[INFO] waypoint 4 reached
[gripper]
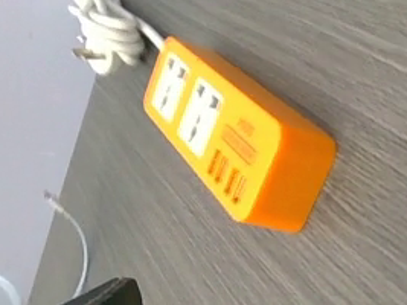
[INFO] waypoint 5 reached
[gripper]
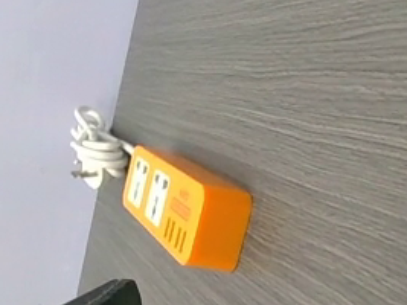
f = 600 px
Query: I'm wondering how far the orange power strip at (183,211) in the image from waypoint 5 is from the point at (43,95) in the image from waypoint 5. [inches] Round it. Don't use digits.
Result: sixteen inches
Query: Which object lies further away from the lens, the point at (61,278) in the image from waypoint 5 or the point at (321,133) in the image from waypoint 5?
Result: the point at (61,278) in the image from waypoint 5
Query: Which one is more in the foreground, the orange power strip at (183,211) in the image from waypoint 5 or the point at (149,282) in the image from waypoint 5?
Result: the orange power strip at (183,211) in the image from waypoint 5
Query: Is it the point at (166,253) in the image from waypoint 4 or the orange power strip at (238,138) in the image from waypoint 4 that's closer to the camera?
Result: the orange power strip at (238,138) in the image from waypoint 4
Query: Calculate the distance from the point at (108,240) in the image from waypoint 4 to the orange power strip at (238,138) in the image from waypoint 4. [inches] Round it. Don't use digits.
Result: ten inches
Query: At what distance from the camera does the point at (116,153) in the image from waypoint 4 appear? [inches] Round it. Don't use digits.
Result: twenty inches
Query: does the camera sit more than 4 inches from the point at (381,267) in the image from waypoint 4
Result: yes
